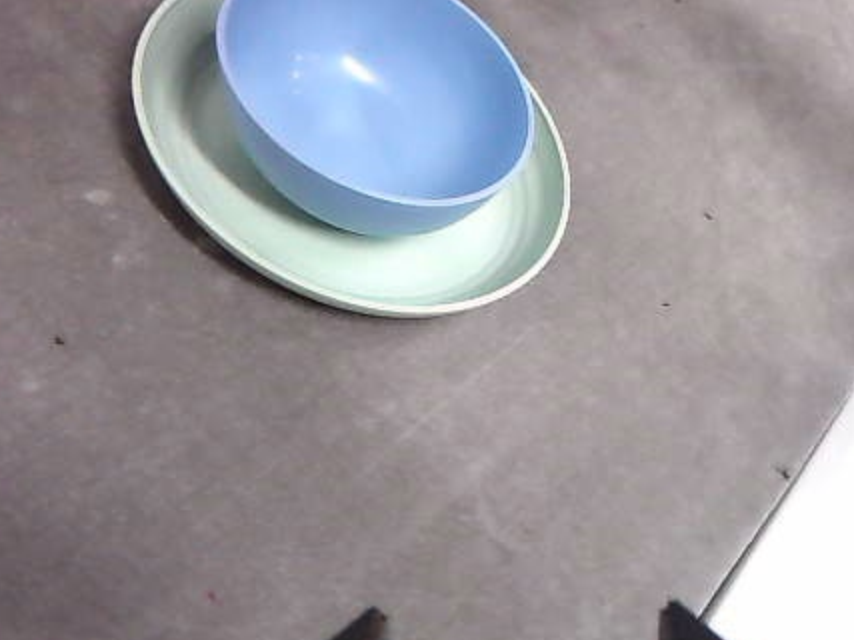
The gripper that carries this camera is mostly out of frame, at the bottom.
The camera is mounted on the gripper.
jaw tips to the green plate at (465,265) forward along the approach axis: 324 millimetres
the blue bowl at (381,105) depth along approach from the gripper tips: 372 millimetres
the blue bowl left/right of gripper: left
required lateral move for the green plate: left
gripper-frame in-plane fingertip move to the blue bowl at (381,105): left 73 millimetres and up 57 millimetres
